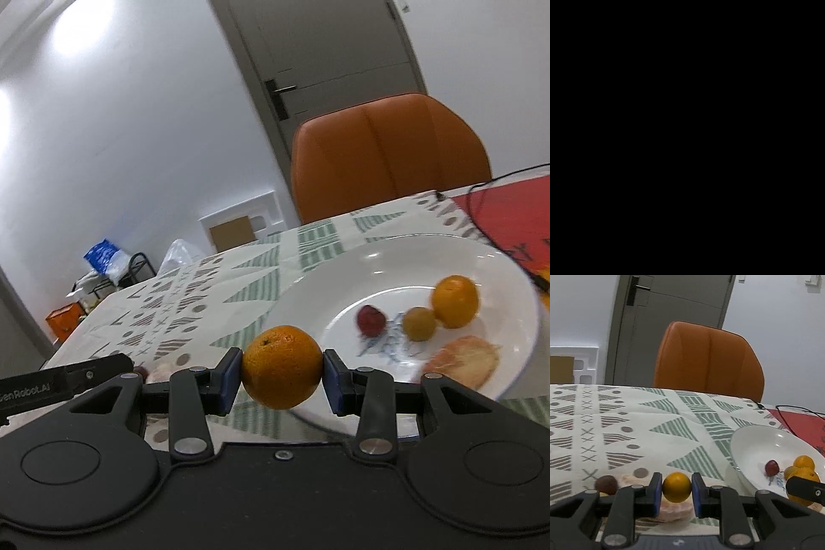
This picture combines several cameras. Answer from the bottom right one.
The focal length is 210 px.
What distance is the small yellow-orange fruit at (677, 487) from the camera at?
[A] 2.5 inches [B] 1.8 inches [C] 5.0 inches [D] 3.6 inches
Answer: C
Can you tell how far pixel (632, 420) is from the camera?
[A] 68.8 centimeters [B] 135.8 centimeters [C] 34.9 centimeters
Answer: C
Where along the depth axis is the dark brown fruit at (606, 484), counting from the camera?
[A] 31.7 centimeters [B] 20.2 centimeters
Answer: B
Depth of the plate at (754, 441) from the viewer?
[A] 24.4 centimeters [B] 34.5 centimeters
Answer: B
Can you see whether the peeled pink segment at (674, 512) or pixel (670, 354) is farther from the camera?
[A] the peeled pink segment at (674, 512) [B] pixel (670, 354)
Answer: B
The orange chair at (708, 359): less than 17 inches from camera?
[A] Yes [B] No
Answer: B
